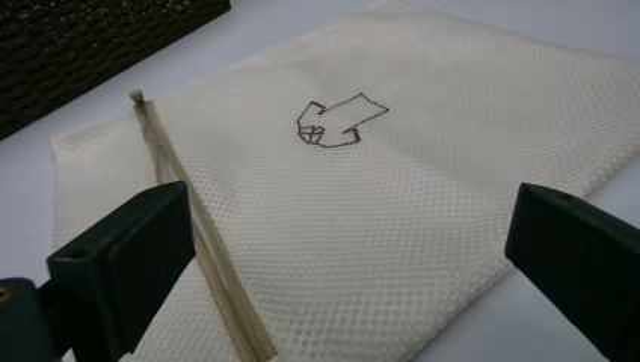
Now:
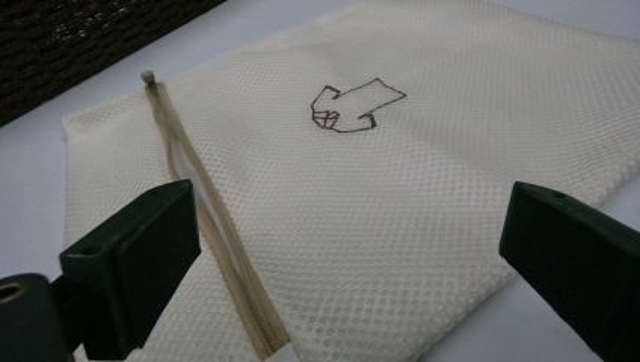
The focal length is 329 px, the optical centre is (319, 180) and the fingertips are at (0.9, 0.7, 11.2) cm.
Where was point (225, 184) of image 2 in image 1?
[213, 201]
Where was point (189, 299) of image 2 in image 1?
[178, 315]
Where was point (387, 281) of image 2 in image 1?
[370, 292]
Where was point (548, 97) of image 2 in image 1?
[523, 109]
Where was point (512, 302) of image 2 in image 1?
[492, 308]
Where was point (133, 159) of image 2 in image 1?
[122, 177]
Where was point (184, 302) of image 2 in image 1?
[173, 319]
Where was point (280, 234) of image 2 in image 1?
[266, 249]
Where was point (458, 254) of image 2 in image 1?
[438, 263]
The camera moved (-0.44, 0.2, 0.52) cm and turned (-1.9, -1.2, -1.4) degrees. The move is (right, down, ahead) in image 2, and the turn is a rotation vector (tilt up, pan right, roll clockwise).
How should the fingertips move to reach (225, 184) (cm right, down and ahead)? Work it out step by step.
In image 1: (213, 201)
Lens distortion: small
Without the rotation = (213, 201) rotated by (1.9, 1.2, 1.4) degrees = (220, 187)
Disparity in x = 220 − 225 = -5 px, too small to triangulate
Depth by eye ≈ 19.8 cm
Right of the camera = (x − centre x) × depth ÷ focal length = (225 − 319) × 19.8 ÷ 329 = -5.7 cm
Down from the camera = (y − centre y) × depth ÷ focal length = (184 − 180) × 19.8 ÷ 329 = 0.2 cm
From the fingertips = (right, down, depth) − fingertips = (-5.7, 0.2, 19.8) − (0.9, 0.7, 11.2) = (-6.6, -0.5, 8.6) cm
Would closing now pinch that exact spot? no
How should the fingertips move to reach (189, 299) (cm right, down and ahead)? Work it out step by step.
In image 1: (178, 315)
Lens distortion: small
Without the rotation = (178, 315) rotated by (1.9, 1.2, 1.4) degrees = (185, 298)
Disparity in x = 185 − 189 = -4 px, too small to triangulate
Depth by eye ≈ 15.3 cm
Right of the camera = (x − centre x) × depth ÷ focal length = (189 − 319) × 15.3 ÷ 329 = -6.0 cm
Down from the camera = (y − centre y) × depth ÷ focal length = (299 − 180) × 15.3 ÷ 329 = 5.5 cm
From the fingertips = (right, down, depth) − fingertips = (-6.0, 5.5, 15.3) − (0.9, 0.7, 11.2) = (-6.9, 4.8, 4.1) cm
Would closing now pinch that exact spot? no
